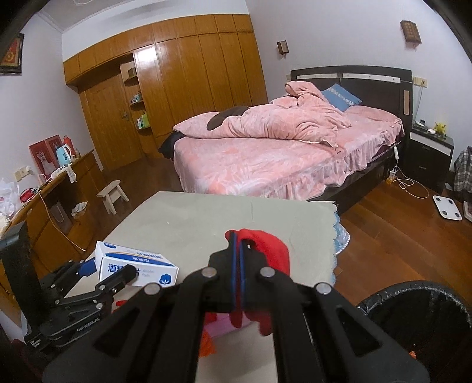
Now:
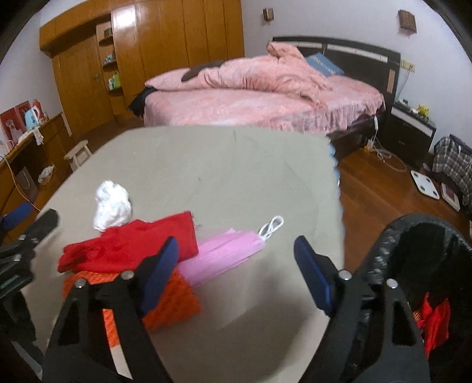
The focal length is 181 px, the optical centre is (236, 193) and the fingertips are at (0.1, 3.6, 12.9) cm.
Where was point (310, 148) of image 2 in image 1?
[317, 222]
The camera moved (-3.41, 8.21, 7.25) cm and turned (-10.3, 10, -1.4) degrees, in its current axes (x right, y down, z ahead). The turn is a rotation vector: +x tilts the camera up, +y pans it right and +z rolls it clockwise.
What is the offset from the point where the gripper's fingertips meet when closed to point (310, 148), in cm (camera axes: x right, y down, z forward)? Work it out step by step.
In image 1: (317, 222)
Lens distortion: too large to triangulate
Depth by eye ≈ 31.4 cm
Right of the camera ≈ 13.9 cm
Down from the camera ≈ -8.6 cm
Offset = (right, down, depth) - fingertips = (13.9, -8.6, 31.4) - (0.1, 3.6, 12.9) = (13.8, -12.2, 18.5) cm
Would closing now pinch that exact spot? no
